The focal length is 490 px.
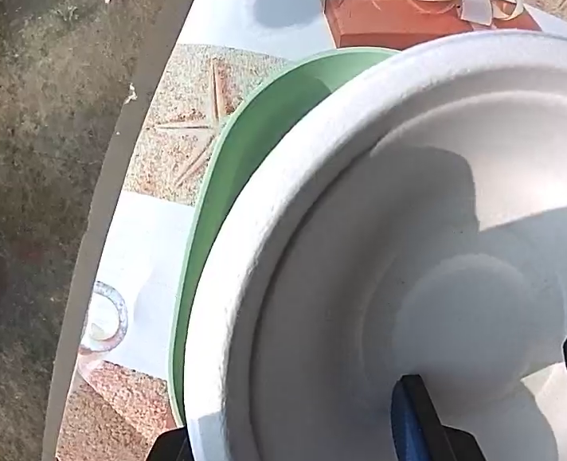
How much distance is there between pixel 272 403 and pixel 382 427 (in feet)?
0.121

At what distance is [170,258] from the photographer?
0.143 metres

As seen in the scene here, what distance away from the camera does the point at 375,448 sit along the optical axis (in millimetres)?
114

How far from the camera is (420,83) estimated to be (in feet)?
0.274

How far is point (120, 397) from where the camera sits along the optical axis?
0.456ft

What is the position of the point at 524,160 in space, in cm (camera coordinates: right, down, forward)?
(5.5, -1.7, 10.3)

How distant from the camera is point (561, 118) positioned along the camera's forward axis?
93mm

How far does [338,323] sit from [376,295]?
0.49 inches

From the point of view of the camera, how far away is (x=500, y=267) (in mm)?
118

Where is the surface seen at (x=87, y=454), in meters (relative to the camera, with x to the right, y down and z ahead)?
(-0.064, 0.070, 0.137)

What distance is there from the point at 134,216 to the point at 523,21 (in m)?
0.145

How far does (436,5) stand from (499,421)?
0.436 feet

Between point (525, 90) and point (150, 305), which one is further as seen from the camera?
point (150, 305)

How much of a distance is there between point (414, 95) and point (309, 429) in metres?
0.075

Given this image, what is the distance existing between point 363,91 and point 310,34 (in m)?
0.075

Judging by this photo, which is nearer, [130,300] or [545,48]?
[545,48]

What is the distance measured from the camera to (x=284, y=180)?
0.273 feet

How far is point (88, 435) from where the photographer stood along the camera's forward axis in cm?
13.7

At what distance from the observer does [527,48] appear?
8.2 cm

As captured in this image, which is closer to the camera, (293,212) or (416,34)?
(293,212)

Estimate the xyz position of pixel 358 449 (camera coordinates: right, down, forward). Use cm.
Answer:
(1.8, 5.4, 11.2)
